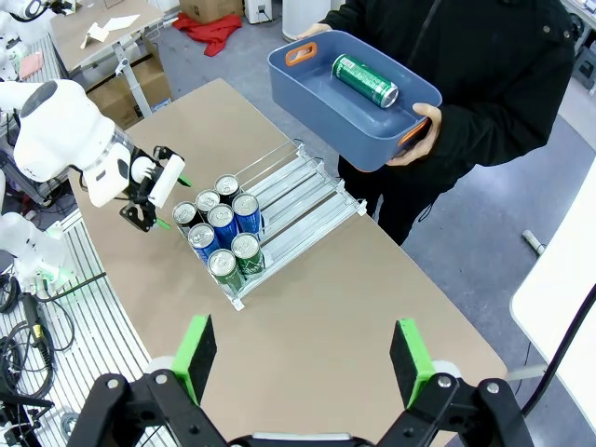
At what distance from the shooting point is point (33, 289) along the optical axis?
779 millimetres

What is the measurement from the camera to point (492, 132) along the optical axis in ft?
1.809

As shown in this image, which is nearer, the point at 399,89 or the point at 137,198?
the point at 137,198

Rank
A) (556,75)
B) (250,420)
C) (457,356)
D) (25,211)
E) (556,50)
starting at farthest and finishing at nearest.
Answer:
(25,211)
(457,356)
(250,420)
(556,75)
(556,50)

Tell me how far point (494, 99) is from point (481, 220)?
57.27 inches

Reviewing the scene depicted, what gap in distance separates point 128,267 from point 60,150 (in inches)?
16.78

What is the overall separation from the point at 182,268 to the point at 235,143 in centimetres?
37.5

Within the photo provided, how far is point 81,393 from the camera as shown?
2.345ft

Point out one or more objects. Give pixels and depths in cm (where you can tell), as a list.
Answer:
- person [484, 84]: 53.9 cm
- dark blue bin [307, 84]

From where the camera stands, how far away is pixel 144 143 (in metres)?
0.907

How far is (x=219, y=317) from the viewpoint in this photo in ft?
2.263

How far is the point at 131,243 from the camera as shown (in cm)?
76.7

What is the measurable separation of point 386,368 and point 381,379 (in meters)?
0.026

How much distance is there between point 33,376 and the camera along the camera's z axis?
0.716 meters

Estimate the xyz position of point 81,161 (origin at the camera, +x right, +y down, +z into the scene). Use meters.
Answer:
(-0.311, -0.100, 0.409)

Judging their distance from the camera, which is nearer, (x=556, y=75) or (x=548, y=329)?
(x=556, y=75)

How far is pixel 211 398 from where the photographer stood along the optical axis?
61.4 centimetres

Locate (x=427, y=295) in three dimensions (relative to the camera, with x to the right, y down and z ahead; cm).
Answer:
(29.3, 14.4, 70.3)
